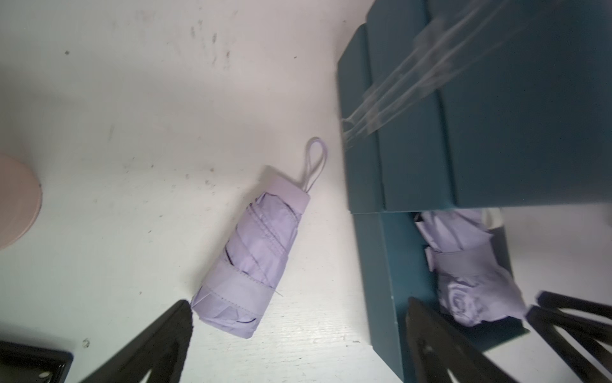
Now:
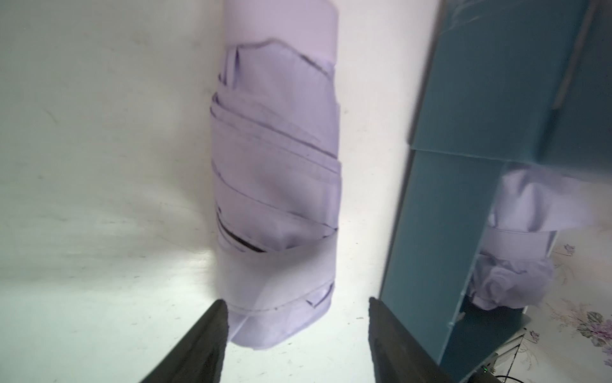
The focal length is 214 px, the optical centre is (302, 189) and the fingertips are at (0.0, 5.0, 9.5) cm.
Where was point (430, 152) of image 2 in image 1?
[357, 214]
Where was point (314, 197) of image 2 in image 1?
[265, 258]
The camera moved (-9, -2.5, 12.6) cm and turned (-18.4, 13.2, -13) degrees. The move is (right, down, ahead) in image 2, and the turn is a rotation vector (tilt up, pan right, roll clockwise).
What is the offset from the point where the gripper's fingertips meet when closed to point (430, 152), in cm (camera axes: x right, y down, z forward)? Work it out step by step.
Match in image 1: (357, 214)
Lens distortion: small
Without the rotation = (357, 214) rotated by (18.4, -13.2, 13) degrees = (308, 151)
Disparity in x = 308 - 430 = -122 px
Pixels from centre = 308 - 302 = 6 px
Depth = (focal length · move right - pixels from centre · move ahead) / disparity = (214 · (-9) - 6 · 12.6) / (-122) = (-1926 - 75.6) / (-122) = -2001.6 / (-122) = 16.4 cm
Right of the camera ≈ 9.8 cm
Down from the camera ≈ -2.7 cm
From the fingertips = (right, down, depth) - fingertips = (9.8, -2.7, 16.4) - (0.0, 5.0, 9.5) = (9.8, -7.7, 6.9) cm
Is that point where the fingertips would close? no
